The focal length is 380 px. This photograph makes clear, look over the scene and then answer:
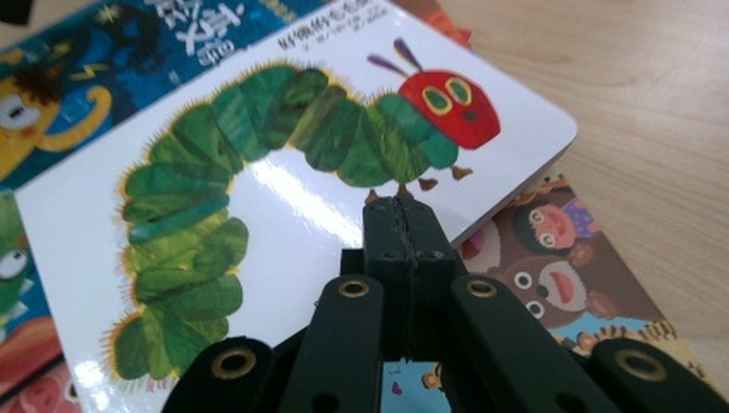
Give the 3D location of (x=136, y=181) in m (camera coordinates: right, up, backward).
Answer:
(-0.086, 0.009, -0.141)

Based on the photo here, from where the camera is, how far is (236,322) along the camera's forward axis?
0.363 feet

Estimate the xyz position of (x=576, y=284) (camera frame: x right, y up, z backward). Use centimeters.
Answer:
(7.0, -2.6, -12.3)

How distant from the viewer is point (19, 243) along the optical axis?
6.16 inches

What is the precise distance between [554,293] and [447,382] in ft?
0.231

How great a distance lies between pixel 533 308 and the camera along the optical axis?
0.121 meters

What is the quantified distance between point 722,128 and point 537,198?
0.101 meters

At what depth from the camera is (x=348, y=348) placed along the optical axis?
5.2cm

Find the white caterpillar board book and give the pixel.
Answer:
(284, 198)

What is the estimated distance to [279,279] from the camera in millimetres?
115

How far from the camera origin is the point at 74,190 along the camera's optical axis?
0.472ft

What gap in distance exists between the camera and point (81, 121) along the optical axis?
0.188 metres

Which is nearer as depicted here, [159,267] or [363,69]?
[159,267]

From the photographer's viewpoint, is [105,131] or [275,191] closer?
[275,191]

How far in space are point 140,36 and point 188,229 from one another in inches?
6.09

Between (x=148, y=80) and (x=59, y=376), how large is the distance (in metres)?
0.141

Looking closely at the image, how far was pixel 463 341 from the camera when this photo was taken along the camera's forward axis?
6.0 cm

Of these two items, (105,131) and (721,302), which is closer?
(721,302)
